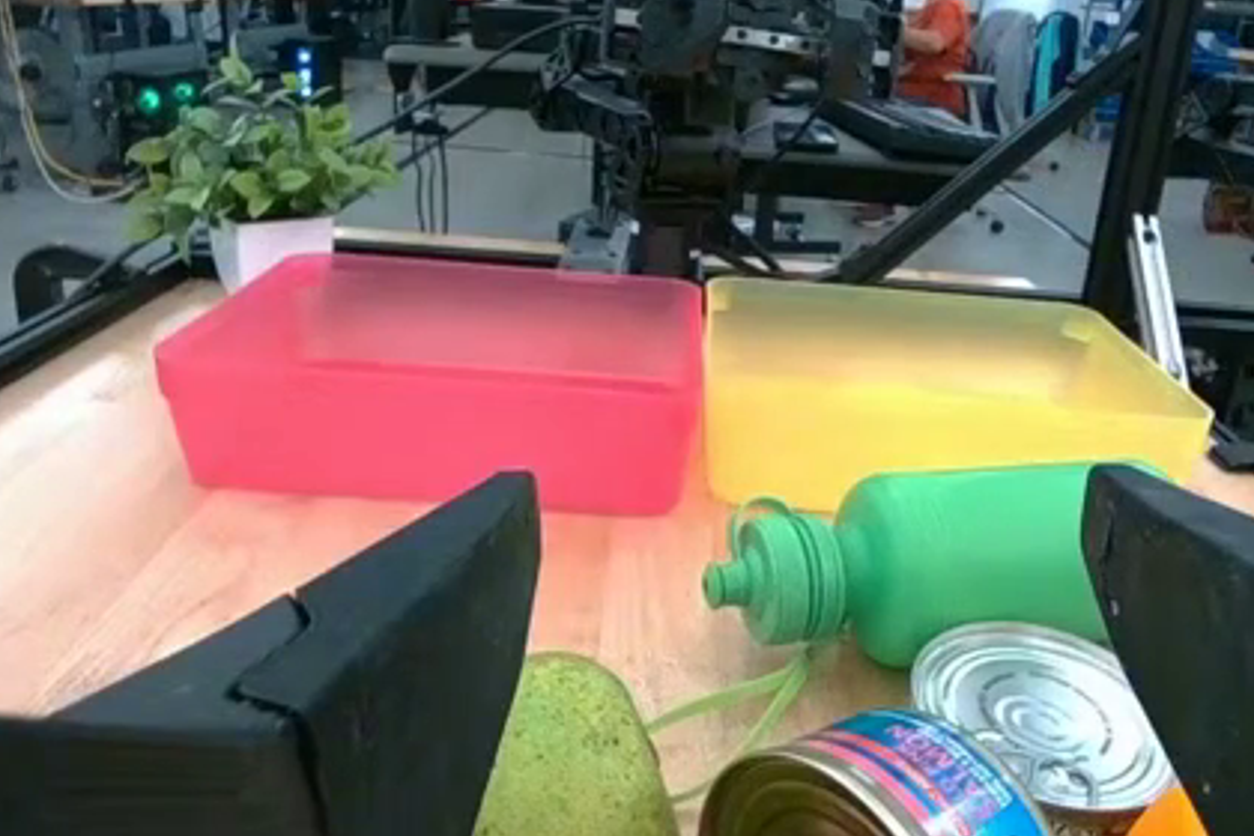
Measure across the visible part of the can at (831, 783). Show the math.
True size ~ 6.9 cm
Edge pixels: (715, 783), (1013, 783)
Size in pixels = 1013 - 715 = 298 px
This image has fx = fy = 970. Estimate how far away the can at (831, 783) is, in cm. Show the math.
Distance from the camera = focal length * true size / size in pixels = 970 * 6.9 / 298 = 22.5 cm
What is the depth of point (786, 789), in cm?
21.9
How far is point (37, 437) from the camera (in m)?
0.489
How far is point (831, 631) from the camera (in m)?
0.354
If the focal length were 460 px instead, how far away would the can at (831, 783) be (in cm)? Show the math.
Distance from the camera = focal length * true size / size in pixels = 460 * 6.9 / 298 = 10.7 cm
